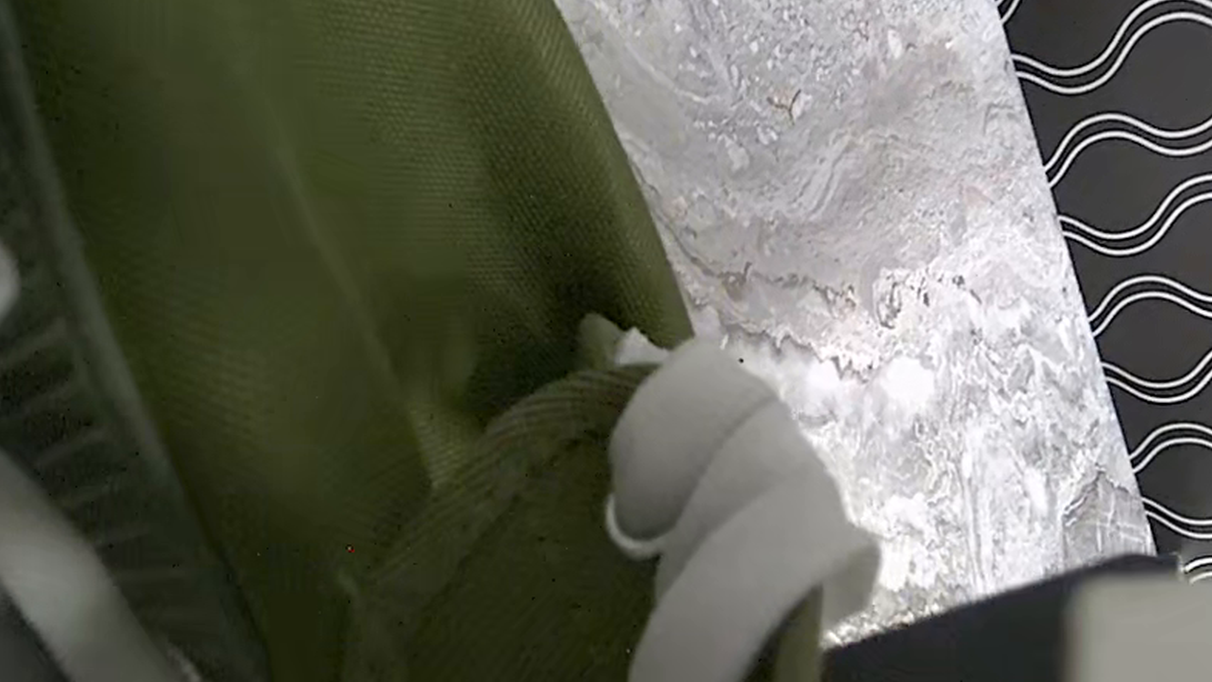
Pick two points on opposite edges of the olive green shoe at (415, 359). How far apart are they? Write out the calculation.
Physical size ≈ 9.6 cm
Endpoints: (58, 506), (663, 259)
Size in pixels = √((663 - 58)² + (506 - 259)²) = 653 px
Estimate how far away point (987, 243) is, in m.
0.40
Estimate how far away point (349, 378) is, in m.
0.13
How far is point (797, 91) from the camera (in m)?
0.30
